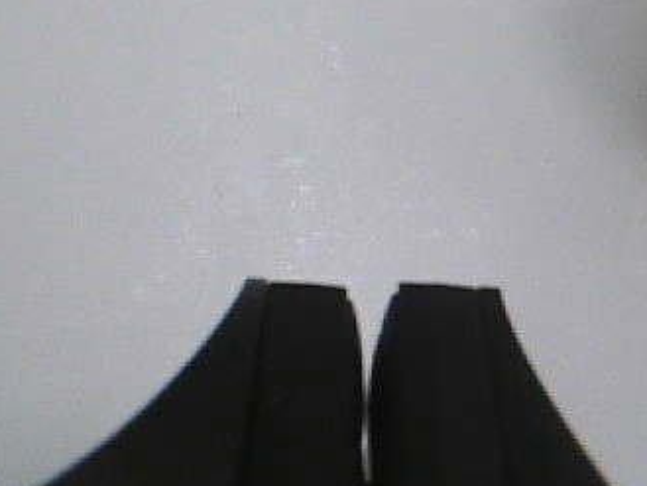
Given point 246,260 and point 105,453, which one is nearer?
point 105,453

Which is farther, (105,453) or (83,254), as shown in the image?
(83,254)

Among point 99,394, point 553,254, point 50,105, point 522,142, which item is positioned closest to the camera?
point 99,394

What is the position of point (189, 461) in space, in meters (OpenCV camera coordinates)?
(-0.011, 0.018, 0.082)

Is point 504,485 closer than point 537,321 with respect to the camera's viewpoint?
Yes

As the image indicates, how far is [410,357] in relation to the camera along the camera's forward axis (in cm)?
10.1

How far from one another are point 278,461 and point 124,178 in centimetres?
34.6

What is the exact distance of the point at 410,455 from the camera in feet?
0.284

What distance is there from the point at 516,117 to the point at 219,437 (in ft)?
1.196

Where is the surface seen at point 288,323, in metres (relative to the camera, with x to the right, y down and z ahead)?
(-0.004, 0.009, 0.106)

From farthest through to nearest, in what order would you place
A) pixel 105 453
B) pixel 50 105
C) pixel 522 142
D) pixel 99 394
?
pixel 50 105, pixel 522 142, pixel 99 394, pixel 105 453

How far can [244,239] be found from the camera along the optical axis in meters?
0.397

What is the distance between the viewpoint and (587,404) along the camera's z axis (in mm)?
346

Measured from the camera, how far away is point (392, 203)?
1.324 ft

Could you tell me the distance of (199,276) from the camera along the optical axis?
387 millimetres

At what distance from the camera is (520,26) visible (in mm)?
464

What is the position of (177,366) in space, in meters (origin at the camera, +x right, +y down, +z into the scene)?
(-0.053, 0.045, 0.365)

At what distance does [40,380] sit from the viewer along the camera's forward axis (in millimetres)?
365

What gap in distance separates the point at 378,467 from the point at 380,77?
371 millimetres

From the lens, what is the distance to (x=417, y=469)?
8.5cm

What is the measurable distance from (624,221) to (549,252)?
0.036m

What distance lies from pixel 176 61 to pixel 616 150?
210mm

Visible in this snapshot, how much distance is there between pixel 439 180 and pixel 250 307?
0.310 meters
